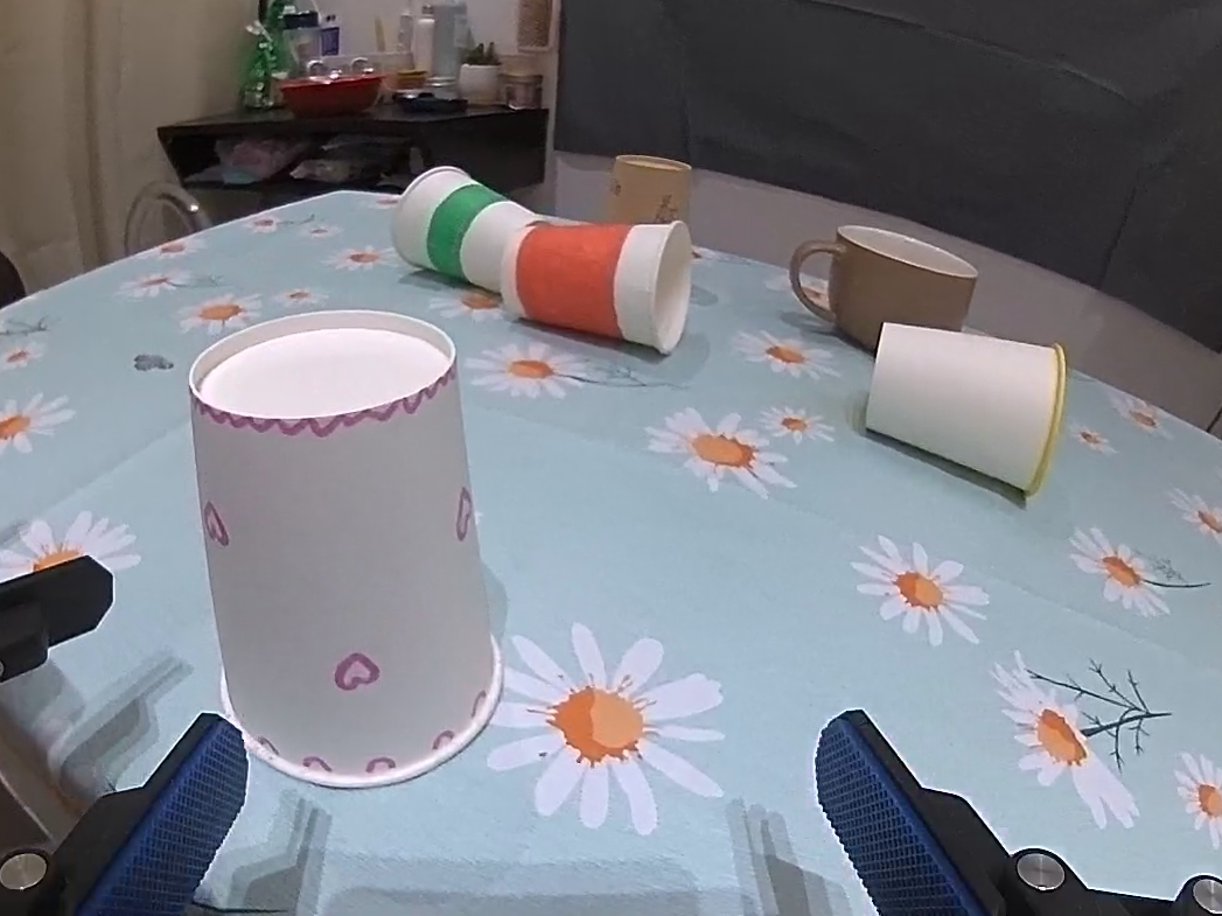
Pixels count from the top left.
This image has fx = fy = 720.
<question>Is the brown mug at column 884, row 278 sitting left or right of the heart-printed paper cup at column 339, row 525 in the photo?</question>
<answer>right</answer>
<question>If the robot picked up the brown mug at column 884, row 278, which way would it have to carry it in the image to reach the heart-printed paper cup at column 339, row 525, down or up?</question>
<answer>down</answer>
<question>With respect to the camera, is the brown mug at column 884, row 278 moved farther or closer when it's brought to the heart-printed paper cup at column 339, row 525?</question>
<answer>closer</answer>
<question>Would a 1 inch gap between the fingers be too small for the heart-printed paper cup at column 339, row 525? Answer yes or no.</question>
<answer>yes</answer>
